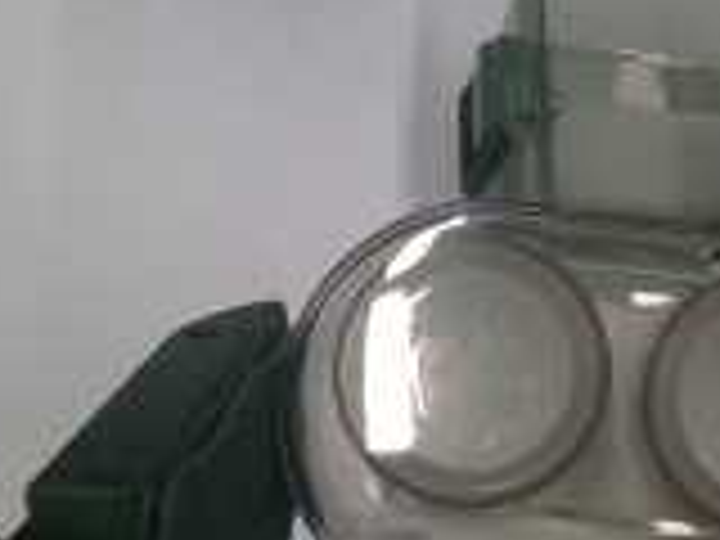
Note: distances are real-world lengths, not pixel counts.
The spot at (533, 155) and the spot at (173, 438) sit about 13.4 centimeters from each other.
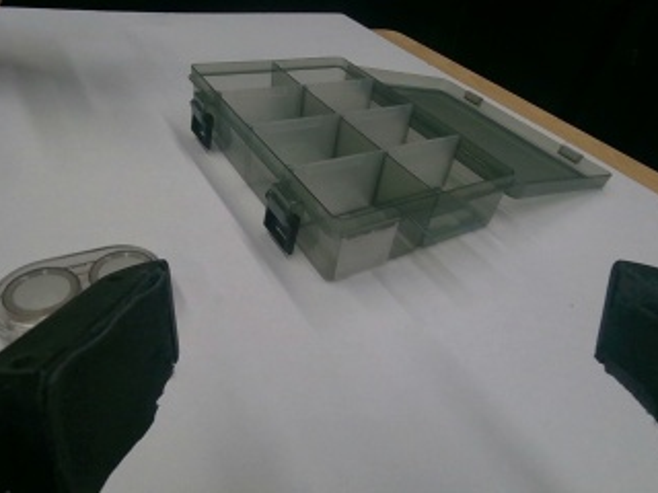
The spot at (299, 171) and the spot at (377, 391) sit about 11.7 centimeters from each other.
